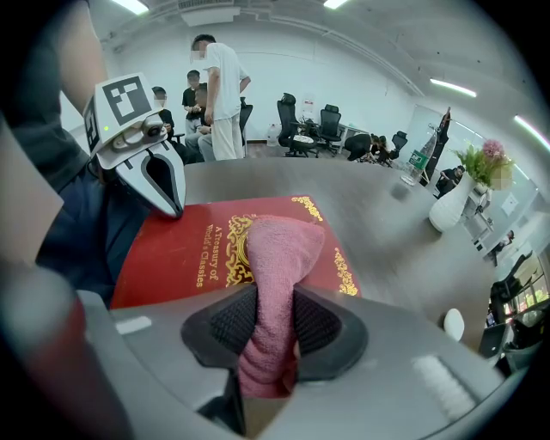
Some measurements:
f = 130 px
The camera's distance to point (249, 149) comes out to 258.5 centimetres.
Of point (361, 236) and point (317, 237), the more remote from the camera is point (361, 236).
Measured from the camera, point (255, 276) is 10.0 centimetres away.
